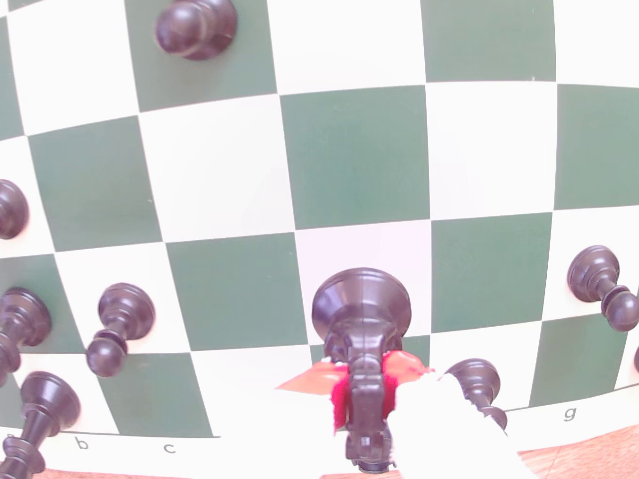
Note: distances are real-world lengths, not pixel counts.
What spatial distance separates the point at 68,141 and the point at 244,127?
50 millimetres

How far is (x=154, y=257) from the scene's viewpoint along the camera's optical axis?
160 millimetres

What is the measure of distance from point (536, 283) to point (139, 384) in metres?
0.131

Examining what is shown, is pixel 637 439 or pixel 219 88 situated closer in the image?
pixel 219 88

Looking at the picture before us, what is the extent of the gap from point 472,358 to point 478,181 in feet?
0.196

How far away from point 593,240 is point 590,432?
0.087 m

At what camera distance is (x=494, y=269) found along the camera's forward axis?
0.538 feet

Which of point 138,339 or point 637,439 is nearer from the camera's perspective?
point 138,339

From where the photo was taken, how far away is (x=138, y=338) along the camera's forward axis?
0.168 metres

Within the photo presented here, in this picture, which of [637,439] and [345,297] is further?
[637,439]

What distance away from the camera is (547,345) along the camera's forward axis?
177 millimetres

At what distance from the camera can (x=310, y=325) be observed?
171mm

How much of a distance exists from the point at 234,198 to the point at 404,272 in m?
0.052

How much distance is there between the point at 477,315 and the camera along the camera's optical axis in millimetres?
171

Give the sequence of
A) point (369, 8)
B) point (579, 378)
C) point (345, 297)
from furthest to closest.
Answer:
point (579, 378) > point (345, 297) > point (369, 8)

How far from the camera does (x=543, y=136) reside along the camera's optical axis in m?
0.146

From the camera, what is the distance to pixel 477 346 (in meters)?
0.176

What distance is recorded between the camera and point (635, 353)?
0.180m

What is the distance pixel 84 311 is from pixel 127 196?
4.3cm

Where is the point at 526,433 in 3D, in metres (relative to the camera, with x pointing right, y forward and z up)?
(0.077, 0.194, -0.072)

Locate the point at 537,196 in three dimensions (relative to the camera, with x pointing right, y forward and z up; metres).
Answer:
(0.061, 0.154, 0.012)

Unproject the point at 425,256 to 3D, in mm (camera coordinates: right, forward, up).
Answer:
(30, 162, -5)

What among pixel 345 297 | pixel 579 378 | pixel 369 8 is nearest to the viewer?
pixel 369 8
